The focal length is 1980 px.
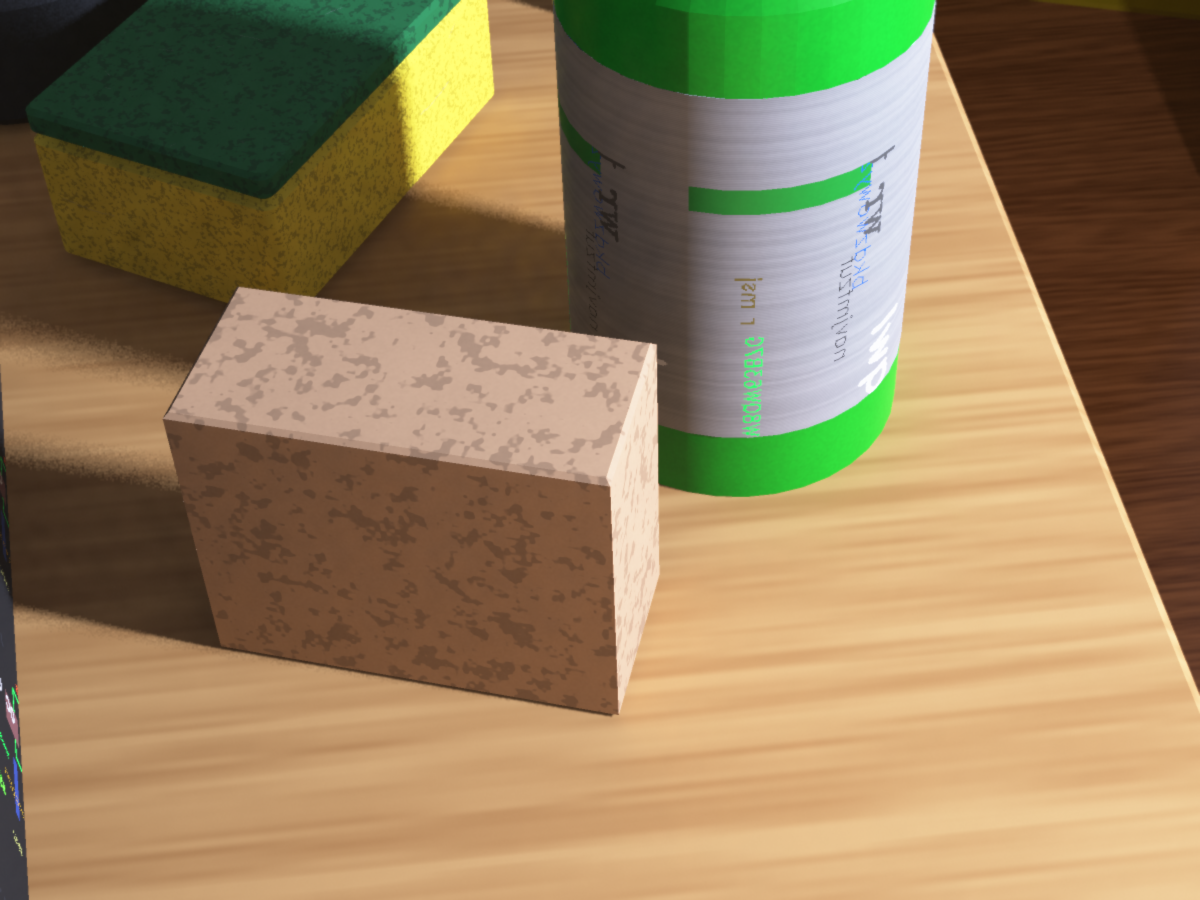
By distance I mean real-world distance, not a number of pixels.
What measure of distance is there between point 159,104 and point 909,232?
0.484ft

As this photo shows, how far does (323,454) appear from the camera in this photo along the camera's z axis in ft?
0.96

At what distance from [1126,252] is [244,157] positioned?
1.60m

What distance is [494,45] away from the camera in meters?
0.46

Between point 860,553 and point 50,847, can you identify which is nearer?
point 50,847

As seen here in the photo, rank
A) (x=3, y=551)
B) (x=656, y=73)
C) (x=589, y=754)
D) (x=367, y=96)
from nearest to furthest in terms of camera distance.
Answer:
(x=656, y=73) < (x=589, y=754) < (x=3, y=551) < (x=367, y=96)

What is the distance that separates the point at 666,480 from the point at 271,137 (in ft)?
0.33

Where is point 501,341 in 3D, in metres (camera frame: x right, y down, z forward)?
(-0.015, -0.017, 0.304)

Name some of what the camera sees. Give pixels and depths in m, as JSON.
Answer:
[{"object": "box", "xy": [424, 494], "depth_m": 0.293}]

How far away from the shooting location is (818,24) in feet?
0.94

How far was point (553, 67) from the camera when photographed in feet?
1.48

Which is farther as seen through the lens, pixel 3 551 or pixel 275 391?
pixel 3 551

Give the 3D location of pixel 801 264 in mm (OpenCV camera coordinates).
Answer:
(32, -30, 318)

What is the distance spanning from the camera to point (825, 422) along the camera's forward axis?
34.7 centimetres

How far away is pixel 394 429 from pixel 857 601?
0.300 feet

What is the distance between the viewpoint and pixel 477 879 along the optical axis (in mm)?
300

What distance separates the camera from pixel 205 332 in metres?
0.39

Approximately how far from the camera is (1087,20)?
7.014ft
